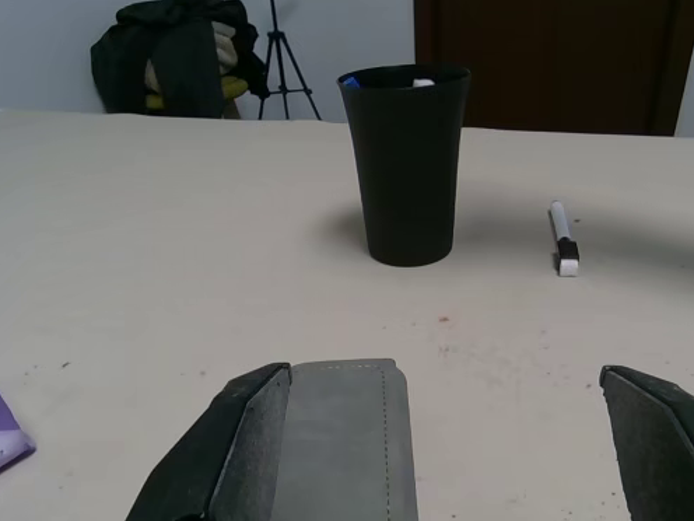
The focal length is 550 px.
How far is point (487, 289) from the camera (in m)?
0.340
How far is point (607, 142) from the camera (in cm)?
57.6
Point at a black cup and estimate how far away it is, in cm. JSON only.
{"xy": [403, 126], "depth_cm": 31.1}
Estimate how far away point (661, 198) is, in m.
0.441
